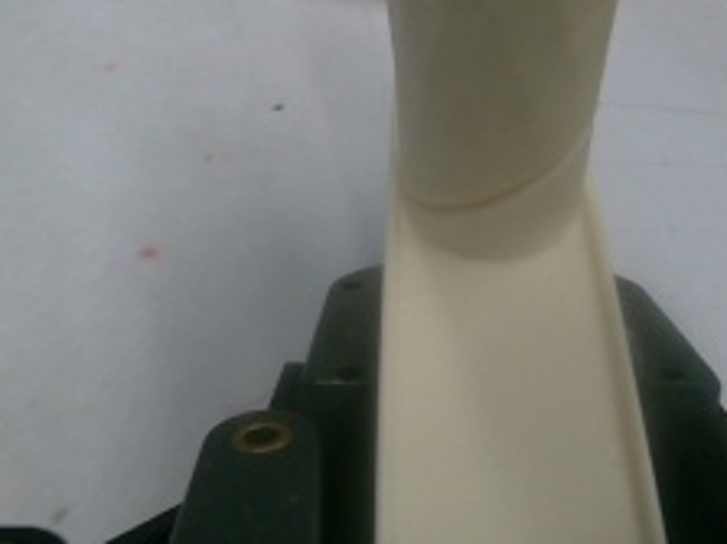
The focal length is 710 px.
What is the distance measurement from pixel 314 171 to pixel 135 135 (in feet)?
0.147

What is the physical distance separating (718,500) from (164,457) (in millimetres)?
100

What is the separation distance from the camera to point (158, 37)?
0.673 ft

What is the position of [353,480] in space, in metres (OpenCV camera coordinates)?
(-0.001, 0.023, 0.077)

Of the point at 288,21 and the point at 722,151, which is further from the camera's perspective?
the point at 722,151

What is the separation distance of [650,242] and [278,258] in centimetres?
11.9

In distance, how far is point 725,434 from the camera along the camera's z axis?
69mm

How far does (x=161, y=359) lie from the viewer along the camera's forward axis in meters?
0.147

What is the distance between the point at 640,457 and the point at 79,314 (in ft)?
0.379

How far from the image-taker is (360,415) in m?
0.081

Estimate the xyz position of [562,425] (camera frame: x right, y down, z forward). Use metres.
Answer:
(0.022, 0.017, 0.076)

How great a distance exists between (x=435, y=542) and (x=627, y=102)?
23.2cm

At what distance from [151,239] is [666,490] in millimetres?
125

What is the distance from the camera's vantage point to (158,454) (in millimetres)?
135

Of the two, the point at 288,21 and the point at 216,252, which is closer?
the point at 216,252

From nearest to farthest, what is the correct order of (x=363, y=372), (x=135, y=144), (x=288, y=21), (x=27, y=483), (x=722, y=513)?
(x=722, y=513)
(x=363, y=372)
(x=27, y=483)
(x=135, y=144)
(x=288, y=21)

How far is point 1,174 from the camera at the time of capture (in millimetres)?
163

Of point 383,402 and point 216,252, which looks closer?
point 383,402

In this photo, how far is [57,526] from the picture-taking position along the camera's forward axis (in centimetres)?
12.3

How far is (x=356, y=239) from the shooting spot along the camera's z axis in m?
0.181

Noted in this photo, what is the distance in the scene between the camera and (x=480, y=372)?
3.21 inches

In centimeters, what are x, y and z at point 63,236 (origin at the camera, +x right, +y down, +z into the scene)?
(-6.4, -0.7, 15.8)

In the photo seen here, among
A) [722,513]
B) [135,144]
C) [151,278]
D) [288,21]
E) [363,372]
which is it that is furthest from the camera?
[288,21]
